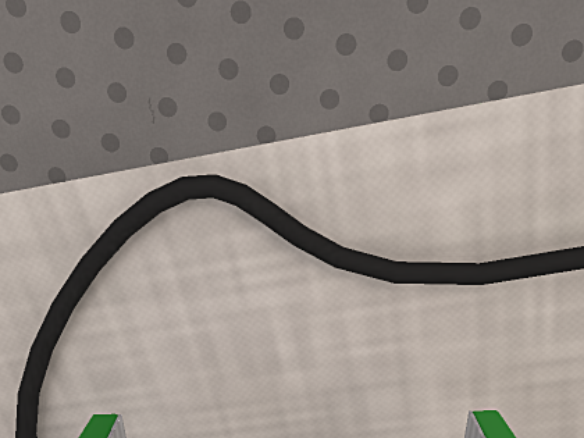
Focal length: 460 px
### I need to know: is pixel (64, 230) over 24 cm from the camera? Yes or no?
No

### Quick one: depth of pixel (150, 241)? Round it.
12 cm

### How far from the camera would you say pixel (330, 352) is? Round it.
14 cm

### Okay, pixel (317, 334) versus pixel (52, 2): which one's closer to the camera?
Pixel (52, 2)

